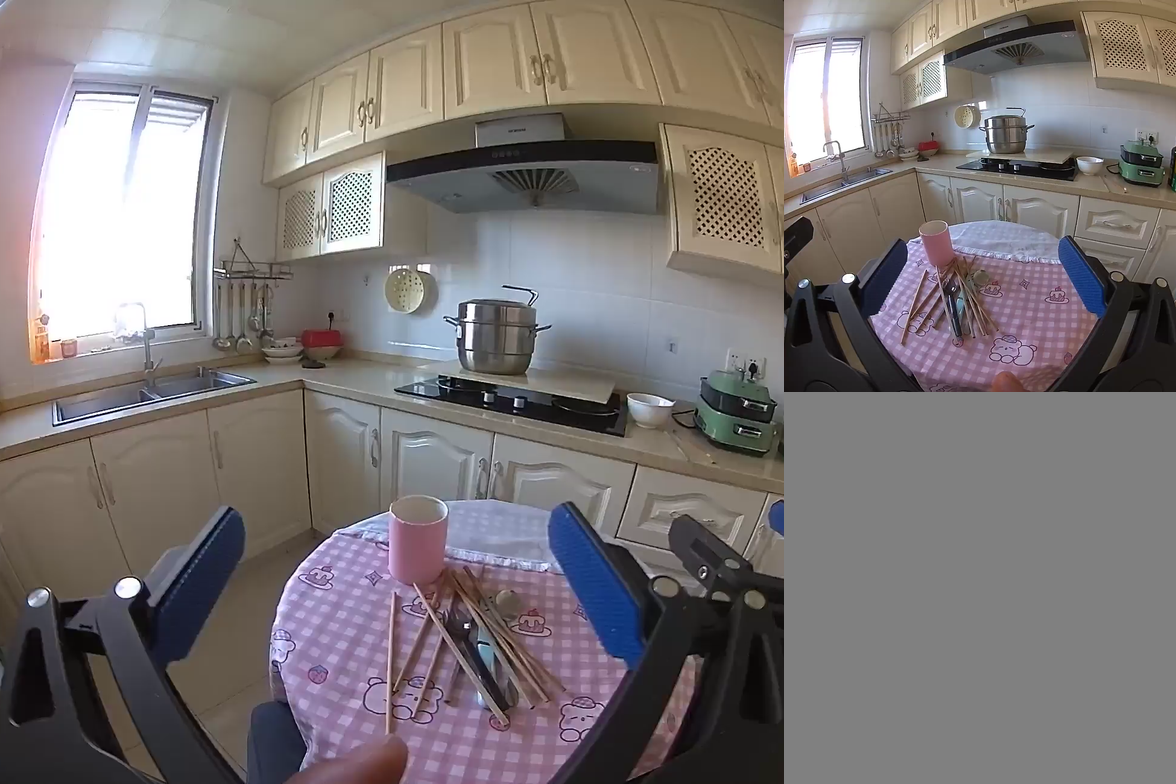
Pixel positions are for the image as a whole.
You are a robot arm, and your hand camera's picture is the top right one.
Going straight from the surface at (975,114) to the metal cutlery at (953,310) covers 1.57 meters.
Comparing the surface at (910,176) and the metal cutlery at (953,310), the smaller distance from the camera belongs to the metal cutlery at (953,310).
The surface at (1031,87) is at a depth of 1.20 meters.
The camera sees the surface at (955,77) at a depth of 1.33 meters.
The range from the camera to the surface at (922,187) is 1.48 meters.
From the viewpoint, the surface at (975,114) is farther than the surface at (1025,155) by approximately 0.53 meters.
